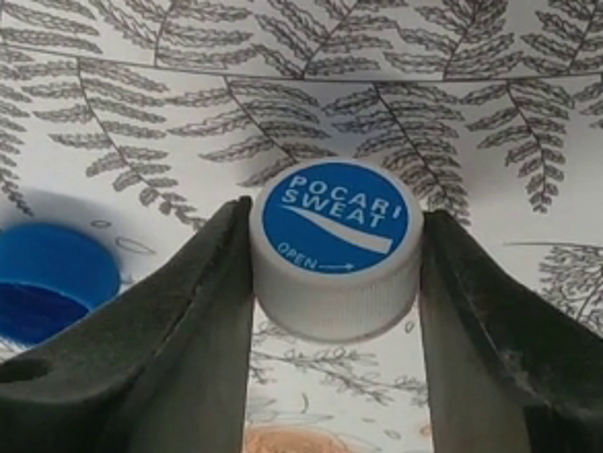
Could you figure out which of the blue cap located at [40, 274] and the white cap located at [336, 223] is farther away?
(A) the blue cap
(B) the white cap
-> A
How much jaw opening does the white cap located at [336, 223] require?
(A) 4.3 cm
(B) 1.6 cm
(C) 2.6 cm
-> C
